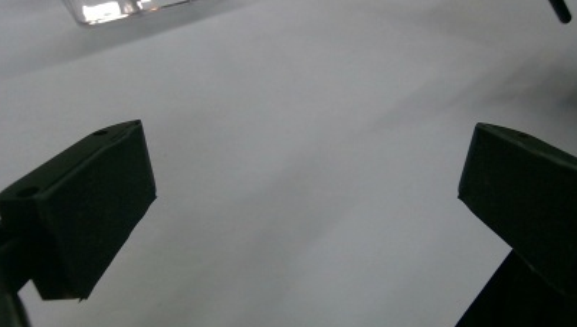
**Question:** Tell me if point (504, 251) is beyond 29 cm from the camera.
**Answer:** No

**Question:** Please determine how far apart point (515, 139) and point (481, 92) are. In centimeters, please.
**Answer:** 23.9 cm

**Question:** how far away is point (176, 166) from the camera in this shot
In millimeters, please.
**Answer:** 180 mm

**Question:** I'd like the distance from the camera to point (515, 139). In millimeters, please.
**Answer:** 73 mm

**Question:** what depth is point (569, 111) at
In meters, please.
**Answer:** 0.289 m

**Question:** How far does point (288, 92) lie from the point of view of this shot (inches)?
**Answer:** 8.9 in

